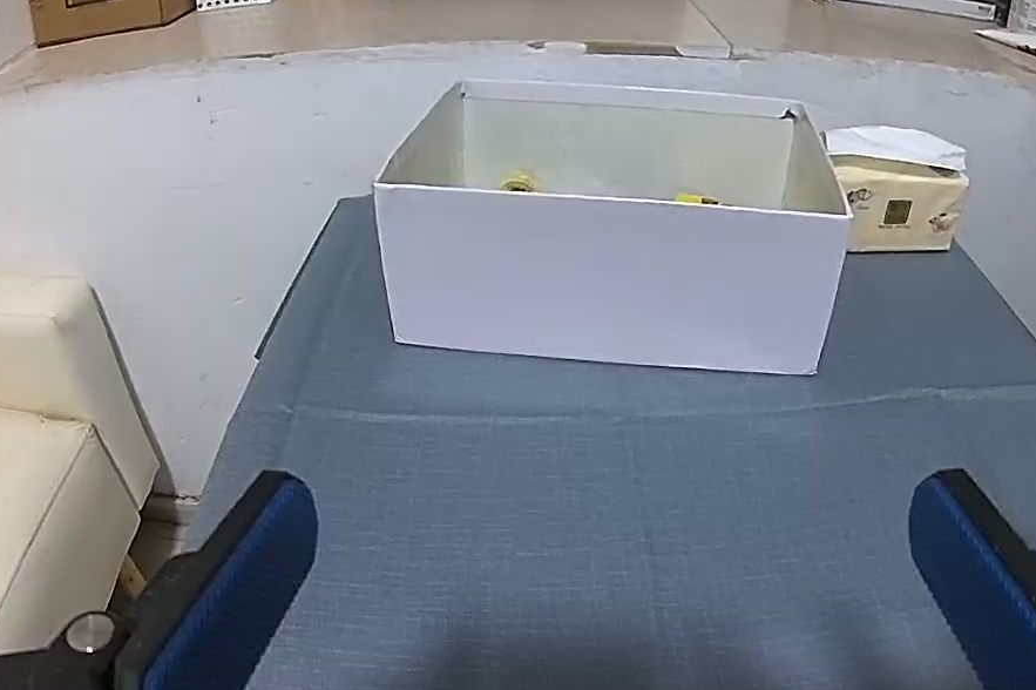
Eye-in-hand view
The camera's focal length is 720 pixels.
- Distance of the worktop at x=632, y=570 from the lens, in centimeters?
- Around 33.4 cm
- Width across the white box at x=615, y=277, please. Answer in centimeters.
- Around 27.9 cm
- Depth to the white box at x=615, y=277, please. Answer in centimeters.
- Around 43.0 cm
